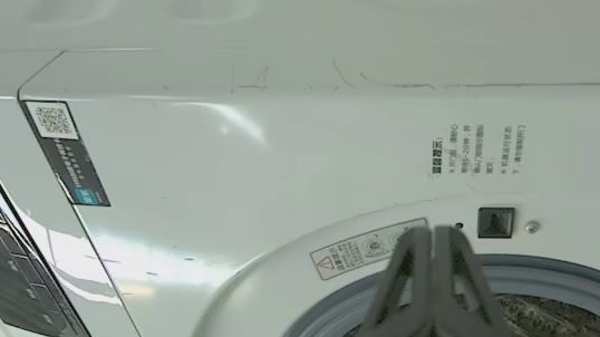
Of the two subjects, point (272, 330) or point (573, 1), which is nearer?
point (573, 1)

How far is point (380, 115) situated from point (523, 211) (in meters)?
0.112

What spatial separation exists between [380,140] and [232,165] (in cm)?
8.2

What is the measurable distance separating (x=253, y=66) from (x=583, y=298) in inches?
10.16

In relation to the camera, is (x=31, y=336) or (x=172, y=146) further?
(x=31, y=336)

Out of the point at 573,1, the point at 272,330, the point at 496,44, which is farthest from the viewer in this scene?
the point at 272,330

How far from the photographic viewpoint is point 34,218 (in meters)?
0.367

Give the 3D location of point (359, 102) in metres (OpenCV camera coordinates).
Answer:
(0.029, -0.033, 0.274)

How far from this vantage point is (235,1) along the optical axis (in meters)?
0.399

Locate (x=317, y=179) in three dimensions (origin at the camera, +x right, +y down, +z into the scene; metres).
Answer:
(0.010, 0.006, 0.305)

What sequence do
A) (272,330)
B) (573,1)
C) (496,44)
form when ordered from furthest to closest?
(272,330), (573,1), (496,44)

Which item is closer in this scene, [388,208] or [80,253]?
[388,208]

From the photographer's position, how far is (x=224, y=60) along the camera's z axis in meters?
0.316

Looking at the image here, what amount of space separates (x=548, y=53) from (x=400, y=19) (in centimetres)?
9.7

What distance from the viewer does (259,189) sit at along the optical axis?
12.47 inches

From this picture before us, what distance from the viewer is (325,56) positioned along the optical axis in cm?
30.7

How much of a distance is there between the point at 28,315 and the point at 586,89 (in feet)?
1.348

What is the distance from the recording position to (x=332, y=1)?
1.257 feet

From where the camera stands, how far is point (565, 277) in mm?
337

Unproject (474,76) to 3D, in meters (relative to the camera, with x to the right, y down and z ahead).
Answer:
(0.085, -0.046, 0.266)

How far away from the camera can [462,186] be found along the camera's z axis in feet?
0.946

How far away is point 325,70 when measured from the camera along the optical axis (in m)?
0.290

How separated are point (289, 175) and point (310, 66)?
0.059 metres
